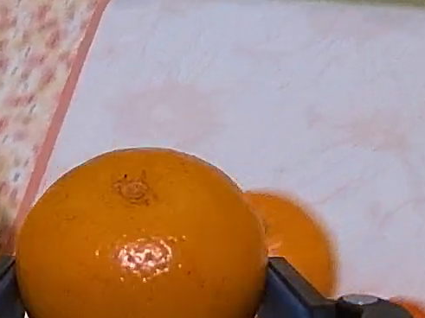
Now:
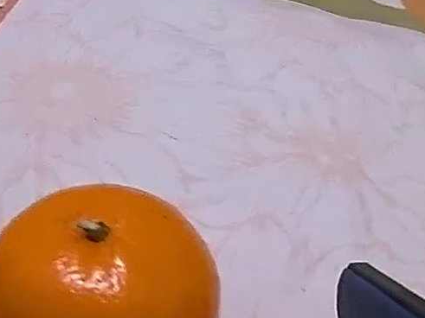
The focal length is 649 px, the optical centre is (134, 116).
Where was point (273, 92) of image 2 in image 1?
[325, 88]
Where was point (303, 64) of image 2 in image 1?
[342, 59]
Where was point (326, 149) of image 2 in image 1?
[376, 129]
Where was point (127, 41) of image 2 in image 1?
[197, 61]
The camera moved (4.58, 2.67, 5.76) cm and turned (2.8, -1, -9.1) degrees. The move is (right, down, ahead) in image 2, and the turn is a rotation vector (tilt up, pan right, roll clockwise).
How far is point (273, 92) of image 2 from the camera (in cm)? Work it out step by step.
Same point in image 1: (325, 88)
Lens distortion: too large to triangulate
Estimated depth ~ 26.0 cm
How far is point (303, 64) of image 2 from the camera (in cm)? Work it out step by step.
Same point in image 1: (342, 59)
Lens distortion: too large to triangulate
Estimated depth ~ 27.3 cm
